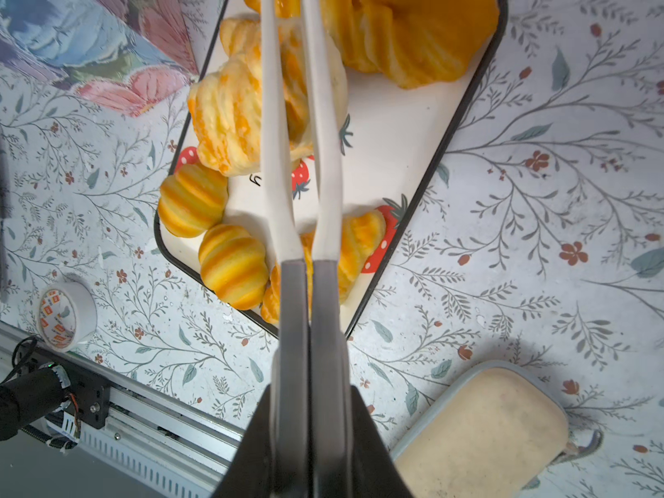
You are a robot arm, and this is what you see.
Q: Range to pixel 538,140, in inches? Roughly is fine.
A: 10 inches.
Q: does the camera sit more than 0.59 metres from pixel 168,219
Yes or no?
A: No.
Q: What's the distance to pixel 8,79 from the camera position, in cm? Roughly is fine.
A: 40 centimetres.
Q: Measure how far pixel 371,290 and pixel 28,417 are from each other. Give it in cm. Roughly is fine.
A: 48 centimetres.
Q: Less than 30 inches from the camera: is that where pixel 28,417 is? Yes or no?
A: Yes.
